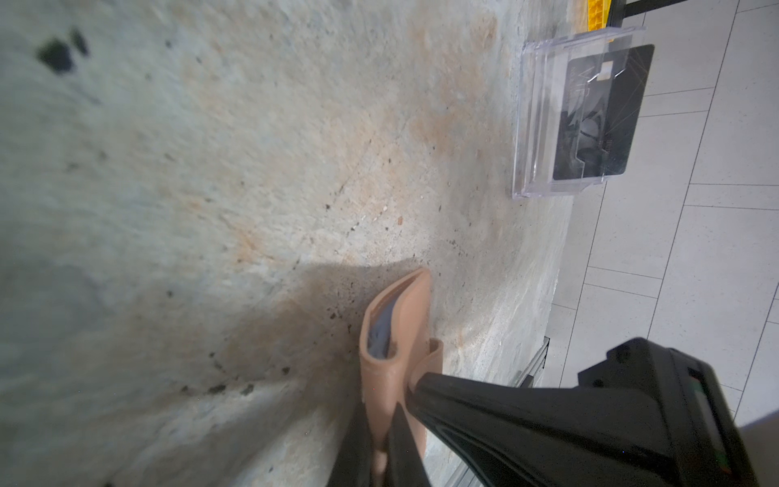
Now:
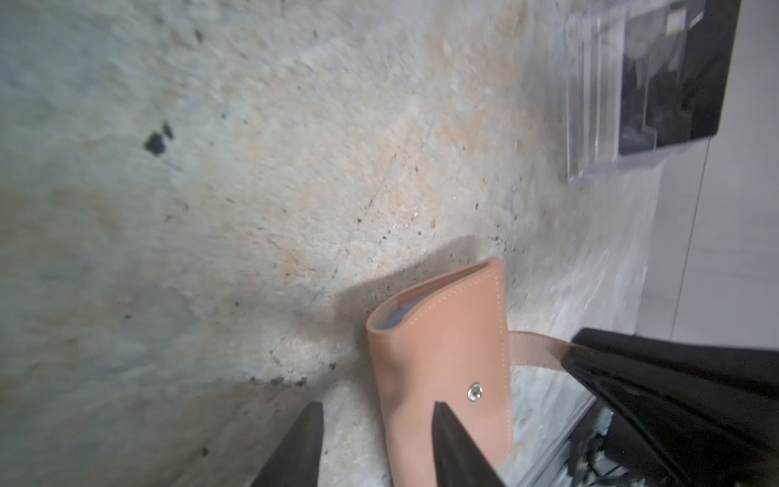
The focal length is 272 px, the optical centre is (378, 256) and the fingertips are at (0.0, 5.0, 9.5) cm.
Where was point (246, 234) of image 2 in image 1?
[190, 205]
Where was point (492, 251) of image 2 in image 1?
[449, 254]
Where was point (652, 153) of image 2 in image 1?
[578, 181]
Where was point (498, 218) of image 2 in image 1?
[456, 223]
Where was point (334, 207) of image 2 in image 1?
[302, 187]
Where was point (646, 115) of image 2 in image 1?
[577, 148]
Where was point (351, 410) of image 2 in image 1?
[302, 420]
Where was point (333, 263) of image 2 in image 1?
[295, 252]
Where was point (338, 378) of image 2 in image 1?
[291, 383]
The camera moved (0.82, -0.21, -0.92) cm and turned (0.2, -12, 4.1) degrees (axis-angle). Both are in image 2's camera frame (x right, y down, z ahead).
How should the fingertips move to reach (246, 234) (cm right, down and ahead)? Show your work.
Match in image 1: (190, 205)
Lens distortion: small
Without the rotation = (190, 205) rotated by (-0.2, 12, -4.1) degrees = (262, 222)
Parallax in x = 262 - 246 = 16 px
Pixels from centre = 262 - 378 = -116 px
Depth = (focal length · move right - pixels from centre · move ahead) / parallax = (272 · 0.82 - (-116) · (-0.92)) / 16 = (223.04 - 106.72) / 16 = 116.32 / 16 = 7.3 cm
Right of the camera = (x - centre x) · depth / focal length = (246 - 378) · 7.3 / 272 = -3.5 cm
Down from the camera = (y - centre y) · depth / focal length = (234 - 256) · 7.3 / 272 = -0.6 cm
Offset = (right, down, depth) - fingertips = (-3.5, -0.6, 7.3) - (0.0, 5.0, 9.5) = (-3.5, -5.6, -2.2) cm
Would the fingertips close on that exact spot? no
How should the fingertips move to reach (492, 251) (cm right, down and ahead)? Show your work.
Match in image 1: (449, 254)
Lens distortion: small
Without the rotation = (449, 254) rotated by (-0.2, 12, -4.1) degrees = (514, 247)
Parallax in x = 514 - 492 = 22 px
Pixels from centre = 514 - 378 = 136 px
Depth = (focal length · move right - pixels from centre · move ahead) / parallax = (272 · 0.82 - 136 · (-0.92)) / 22 = (223.04 - (-125.12)) / 22 = 348.16 / 22 = 15.8 cm
Right of the camera = (x - centre x) · depth / focal length = (492 - 378) · 15.8 / 272 = 6.6 cm
Down from the camera = (y - centre y) · depth / focal length = (251 - 256) · 15.8 / 272 = -0.3 cm
Offset = (right, down, depth) - fingertips = (6.6, -0.3, 15.8) - (0.0, 5.0, 9.5) = (6.6, -5.3, 6.3) cm
Would the fingertips close on that exact spot? no
